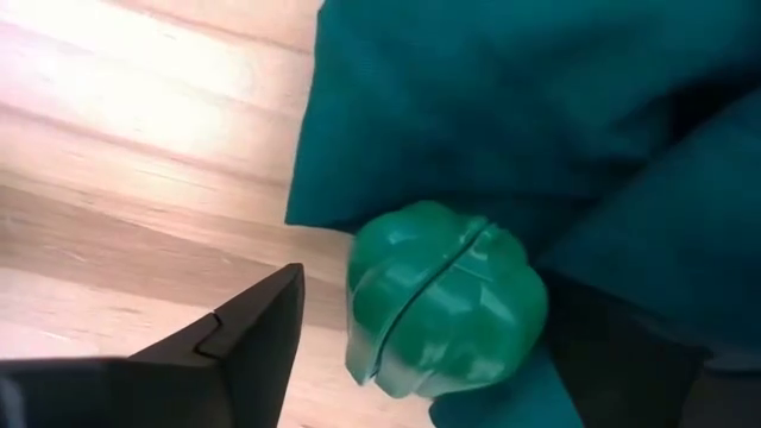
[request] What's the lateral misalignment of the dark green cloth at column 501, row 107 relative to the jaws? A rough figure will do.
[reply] For the dark green cloth at column 501, row 107: 2 cm to the right.
